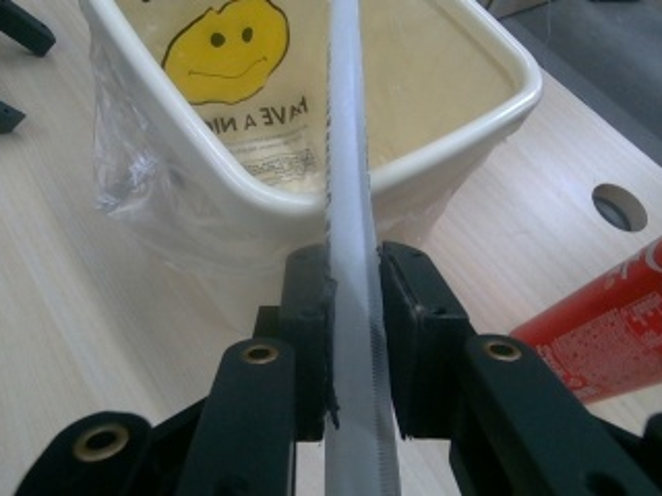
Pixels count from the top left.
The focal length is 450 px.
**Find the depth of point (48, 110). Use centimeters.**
31.1 centimeters

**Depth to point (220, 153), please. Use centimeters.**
13.9 centimeters

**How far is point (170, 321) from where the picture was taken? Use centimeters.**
25.7 centimeters

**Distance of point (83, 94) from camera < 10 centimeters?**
no

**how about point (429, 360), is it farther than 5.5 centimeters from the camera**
yes

